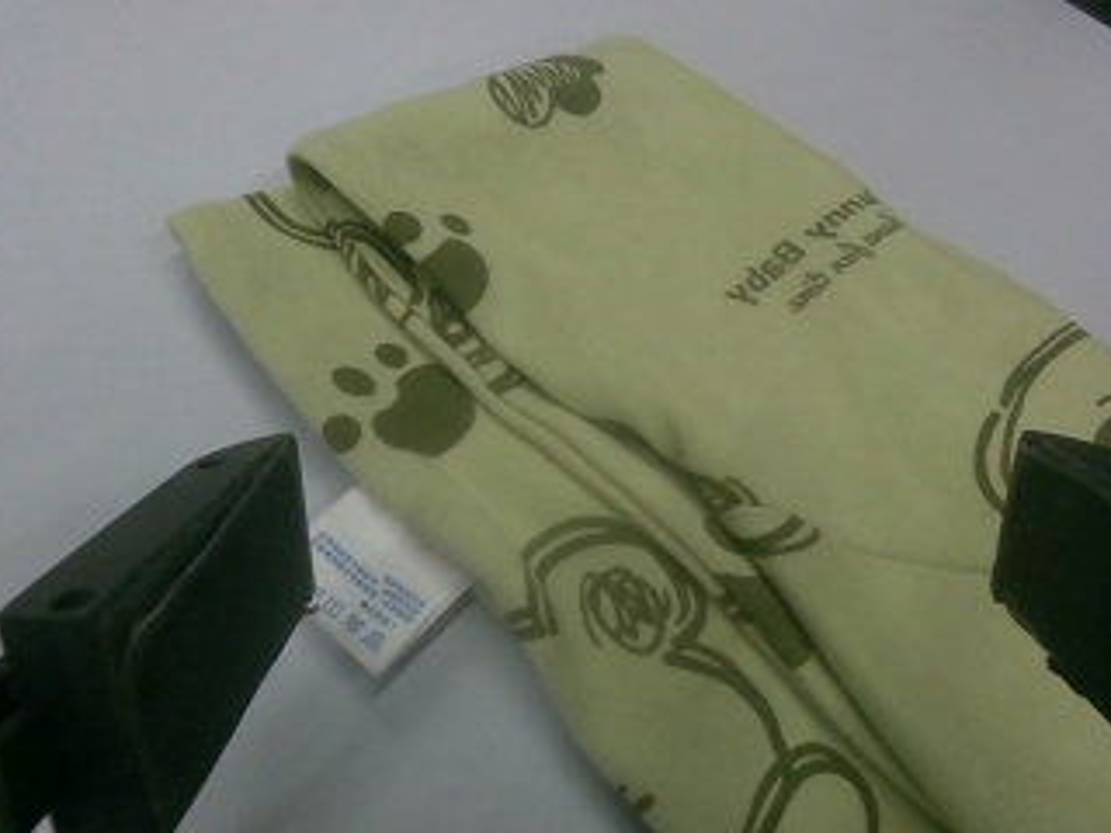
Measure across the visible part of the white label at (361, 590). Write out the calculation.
Real span ≈ 2.0 cm
Edges: (328, 629), (410, 535)
Span in the image = √((410 - 328)² + (629 - 535)²) = 125 px
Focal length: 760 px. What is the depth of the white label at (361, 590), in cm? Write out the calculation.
Depth = focal length × real span / span in the image = 760 × 2.0 / 125 = 12.2 cm
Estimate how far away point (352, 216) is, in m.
0.157
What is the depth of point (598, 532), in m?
0.128
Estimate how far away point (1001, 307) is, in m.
0.155
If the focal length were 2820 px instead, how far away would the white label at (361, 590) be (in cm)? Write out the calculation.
Depth = focal length × real span / span in the image = 2820 × 2.0 / 125 = 45.1 cm
